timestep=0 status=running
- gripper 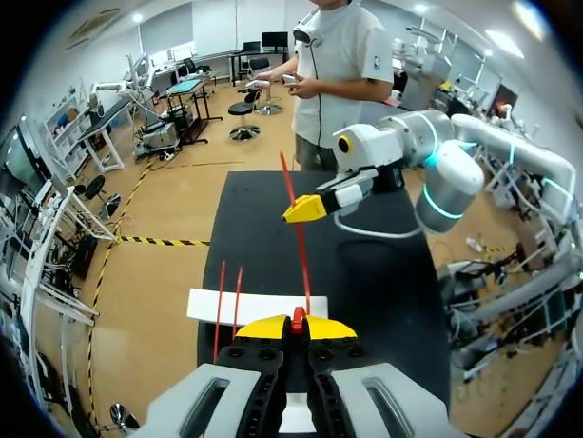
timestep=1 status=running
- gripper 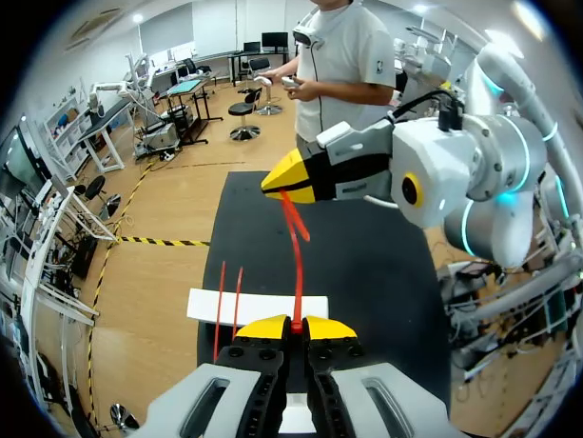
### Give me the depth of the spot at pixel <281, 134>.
226 cm

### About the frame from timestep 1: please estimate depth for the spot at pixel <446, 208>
12 cm

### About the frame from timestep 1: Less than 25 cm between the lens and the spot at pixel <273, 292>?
no

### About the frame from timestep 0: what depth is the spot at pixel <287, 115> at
255 cm

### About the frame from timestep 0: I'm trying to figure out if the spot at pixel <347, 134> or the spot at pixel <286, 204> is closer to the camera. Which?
the spot at pixel <347, 134>

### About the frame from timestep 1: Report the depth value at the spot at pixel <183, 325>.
104 cm

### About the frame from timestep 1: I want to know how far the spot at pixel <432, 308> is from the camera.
44 cm

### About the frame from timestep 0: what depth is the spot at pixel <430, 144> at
28 cm

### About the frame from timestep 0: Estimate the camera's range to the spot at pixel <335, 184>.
28 cm

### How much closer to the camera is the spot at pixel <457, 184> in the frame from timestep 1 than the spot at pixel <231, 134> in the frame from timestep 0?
209 cm

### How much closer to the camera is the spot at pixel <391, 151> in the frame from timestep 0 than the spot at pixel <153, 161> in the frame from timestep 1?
175 cm

